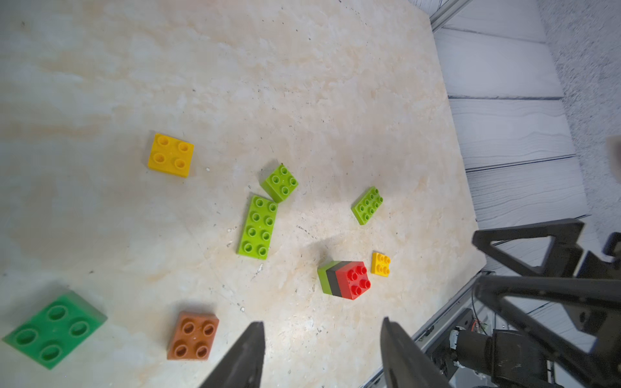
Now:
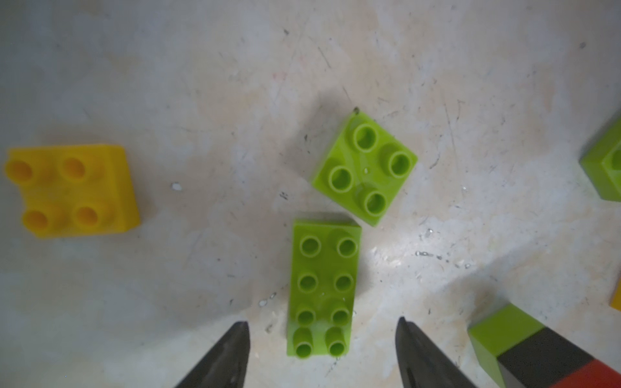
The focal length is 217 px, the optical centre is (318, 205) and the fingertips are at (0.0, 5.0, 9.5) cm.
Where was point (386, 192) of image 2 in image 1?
[289, 188]
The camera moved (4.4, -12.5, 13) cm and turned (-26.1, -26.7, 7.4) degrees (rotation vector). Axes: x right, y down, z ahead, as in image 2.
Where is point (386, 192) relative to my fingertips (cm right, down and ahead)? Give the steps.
Match in image 1: (289, 188)
Lens distortion: small
Corrected for the turn = (289, 188) rotated by (26.1, 26.7, -7.4) degrees = (388, 69)
Shift in y = 69 - 192 = -123 px
Pixels from centre = 69 - 205 = -136 px
Depth = (focal length * move down - pixels from centre * move ahead) / shift = (217 * (-12.5) - (-136) * 13) / (-123) = (-2712.5 - (-1768)) / (-123) = -944.5 / (-123) = 7.7 cm
Right of the camera = (x - centre x) * depth / focal length = (386 - 318) * 7.7 / 217 = 2.4 cm
Down from the camera = (y - centre y) * depth / focal length = (192 - 205) * 7.7 / 217 = -0.5 cm
Offset = (right, down, depth) - fingertips = (2.4, -0.5, 7.7) - (0.0, 5.0, 9.5) = (2.4, -5.5, -1.8) cm
Between the fingers? no
